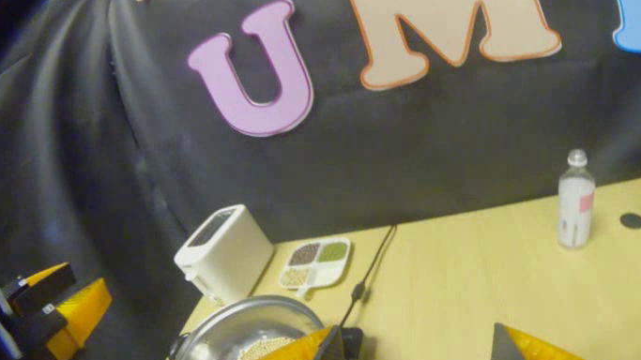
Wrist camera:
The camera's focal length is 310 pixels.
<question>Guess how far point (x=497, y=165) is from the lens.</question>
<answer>Roughly 53.0 centimetres from the viewpoint.</answer>
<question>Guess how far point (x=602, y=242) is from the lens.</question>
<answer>Roughly 35.2 centimetres from the viewpoint.</answer>
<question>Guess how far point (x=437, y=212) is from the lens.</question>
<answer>Roughly 62.8 centimetres from the viewpoint.</answer>
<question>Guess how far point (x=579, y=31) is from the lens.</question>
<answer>Roughly 32.9 centimetres from the viewpoint.</answer>
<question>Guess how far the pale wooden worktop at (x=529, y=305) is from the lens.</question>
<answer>Roughly 33.6 centimetres from the viewpoint.</answer>
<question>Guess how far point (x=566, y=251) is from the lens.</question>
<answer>Roughly 38.3 centimetres from the viewpoint.</answer>
